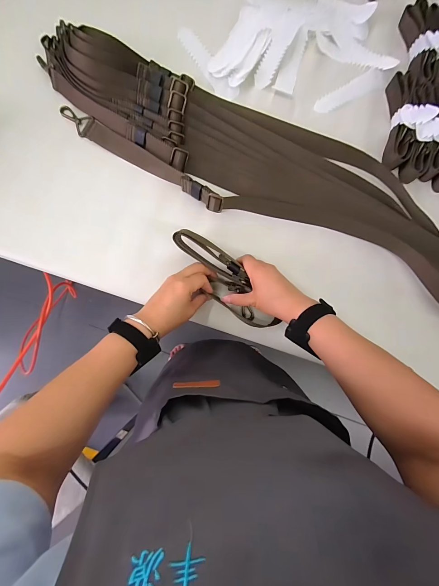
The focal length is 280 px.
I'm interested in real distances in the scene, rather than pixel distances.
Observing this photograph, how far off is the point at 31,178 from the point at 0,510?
0.489 m

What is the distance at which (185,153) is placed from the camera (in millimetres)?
485

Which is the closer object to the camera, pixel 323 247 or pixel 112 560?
pixel 112 560

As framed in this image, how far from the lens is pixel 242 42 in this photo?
552mm

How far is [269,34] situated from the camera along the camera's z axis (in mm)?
553

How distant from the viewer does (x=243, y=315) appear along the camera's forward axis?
1.572 feet

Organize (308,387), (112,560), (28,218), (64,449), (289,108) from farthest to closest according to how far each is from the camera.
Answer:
(308,387) > (289,108) > (28,218) > (64,449) > (112,560)

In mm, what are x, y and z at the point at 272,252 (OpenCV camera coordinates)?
(97, -74, 508)

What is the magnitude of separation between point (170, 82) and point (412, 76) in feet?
1.554

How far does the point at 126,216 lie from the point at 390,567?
0.527 meters

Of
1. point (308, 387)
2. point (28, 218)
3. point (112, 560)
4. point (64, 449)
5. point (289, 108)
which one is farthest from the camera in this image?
point (308, 387)

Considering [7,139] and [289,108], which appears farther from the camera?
[289,108]

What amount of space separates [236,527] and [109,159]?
555 millimetres

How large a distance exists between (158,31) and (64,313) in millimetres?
1141

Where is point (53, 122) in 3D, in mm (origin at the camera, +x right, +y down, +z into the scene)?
(-301, -308, 499)

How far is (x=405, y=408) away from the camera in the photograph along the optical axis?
0.269 m

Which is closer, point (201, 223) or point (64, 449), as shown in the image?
point (64, 449)

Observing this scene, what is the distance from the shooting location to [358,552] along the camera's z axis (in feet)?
0.524

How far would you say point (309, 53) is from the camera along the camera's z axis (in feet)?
1.862

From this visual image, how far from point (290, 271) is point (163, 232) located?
0.246 m

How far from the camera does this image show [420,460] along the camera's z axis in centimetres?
25.9

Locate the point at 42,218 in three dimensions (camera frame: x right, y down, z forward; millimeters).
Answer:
(-308, -130, 479)

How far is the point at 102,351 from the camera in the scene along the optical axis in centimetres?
34.5
